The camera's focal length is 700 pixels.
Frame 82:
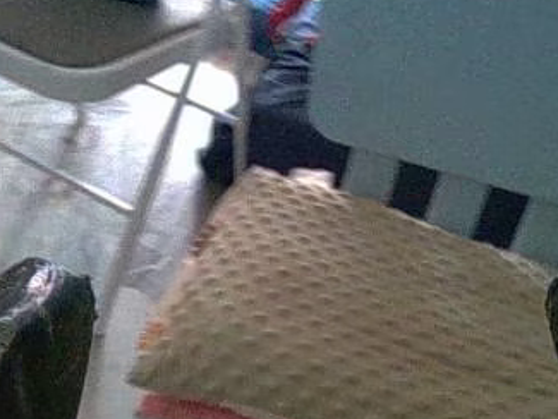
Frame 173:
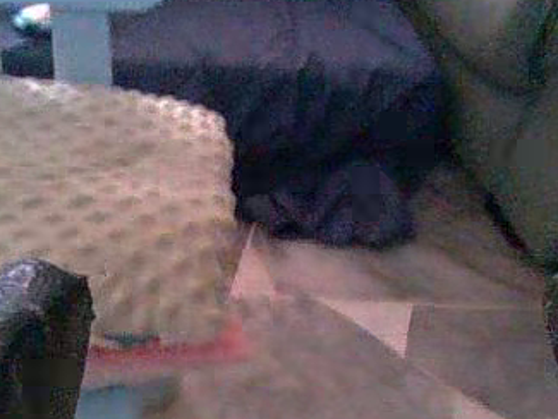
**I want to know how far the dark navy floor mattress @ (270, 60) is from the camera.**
About 40.3 inches

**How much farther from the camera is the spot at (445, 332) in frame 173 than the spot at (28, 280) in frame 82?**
34.2 inches

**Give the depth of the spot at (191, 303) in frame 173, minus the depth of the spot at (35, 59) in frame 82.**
-16.7 inches

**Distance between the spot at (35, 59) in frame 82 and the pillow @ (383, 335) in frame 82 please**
About 20.8 inches

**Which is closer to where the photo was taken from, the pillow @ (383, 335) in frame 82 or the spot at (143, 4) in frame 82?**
The pillow @ (383, 335) in frame 82

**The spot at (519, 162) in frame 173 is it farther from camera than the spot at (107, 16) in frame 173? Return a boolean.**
True

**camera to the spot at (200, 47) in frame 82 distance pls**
About 36.5 inches

